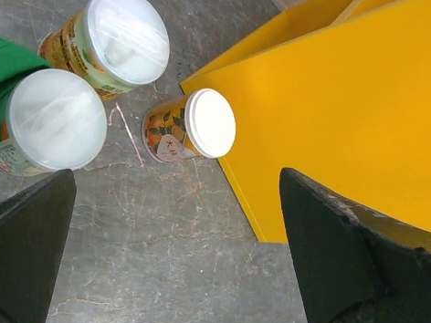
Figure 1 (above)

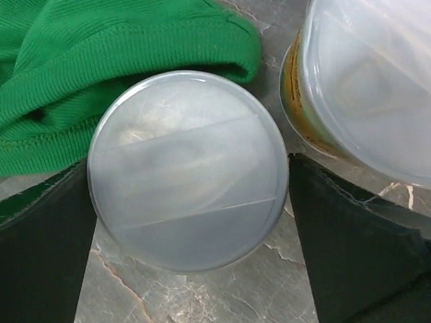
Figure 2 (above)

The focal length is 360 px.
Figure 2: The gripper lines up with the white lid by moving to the right.
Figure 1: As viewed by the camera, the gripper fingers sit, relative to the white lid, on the right.
